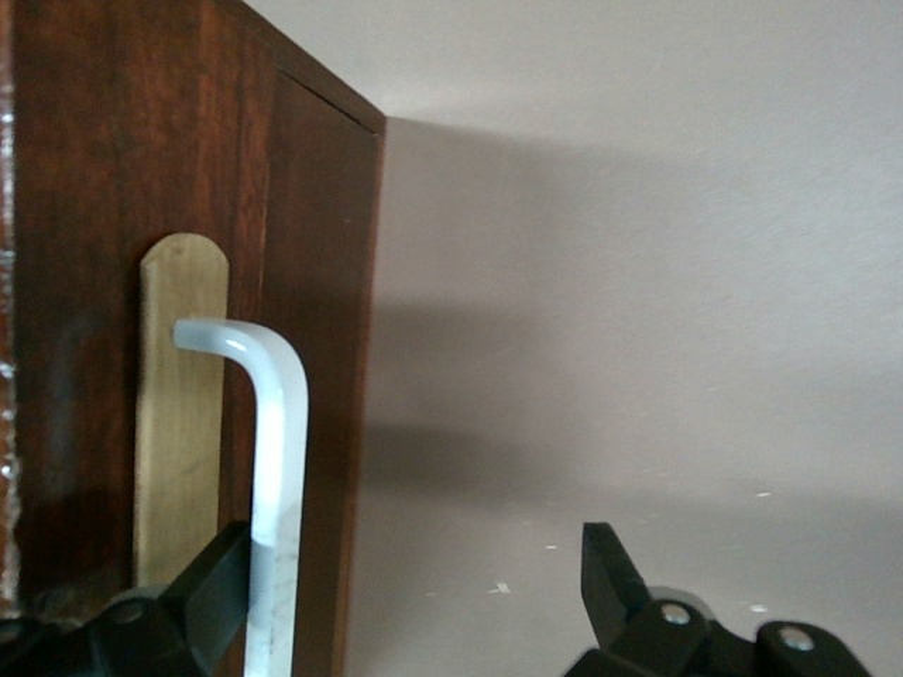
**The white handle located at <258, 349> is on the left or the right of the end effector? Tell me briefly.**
To line up with the white handle located at <258, 349>, the gripper must shift left.

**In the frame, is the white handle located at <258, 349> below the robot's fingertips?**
No.

